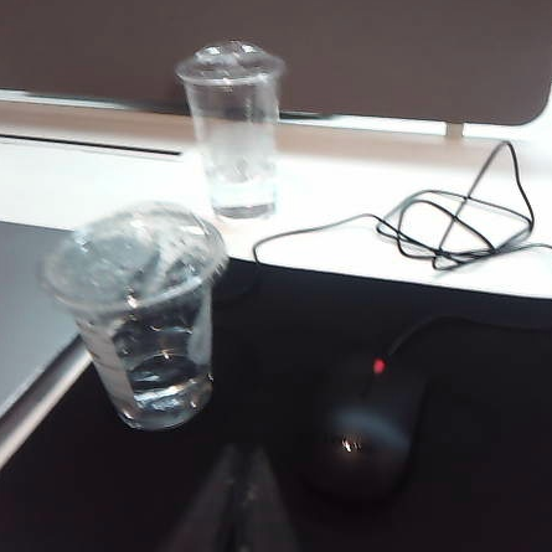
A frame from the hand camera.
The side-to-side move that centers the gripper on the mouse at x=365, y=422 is 40 mm right.
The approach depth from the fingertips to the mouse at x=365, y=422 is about 146 mm.
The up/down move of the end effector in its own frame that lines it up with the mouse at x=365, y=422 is 151 mm down.
